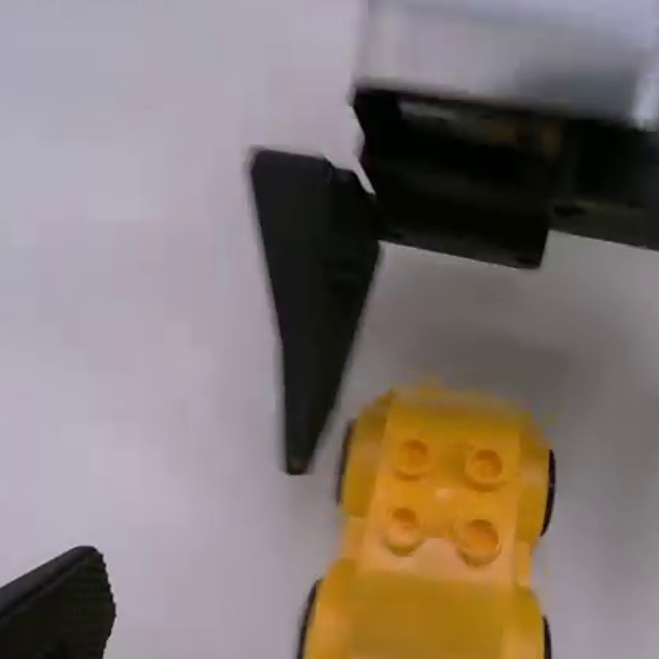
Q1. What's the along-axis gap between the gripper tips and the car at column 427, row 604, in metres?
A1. 0.025 m

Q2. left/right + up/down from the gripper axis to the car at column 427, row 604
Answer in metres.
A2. 0.004 m right, 0.033 m down

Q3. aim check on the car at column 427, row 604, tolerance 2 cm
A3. nope

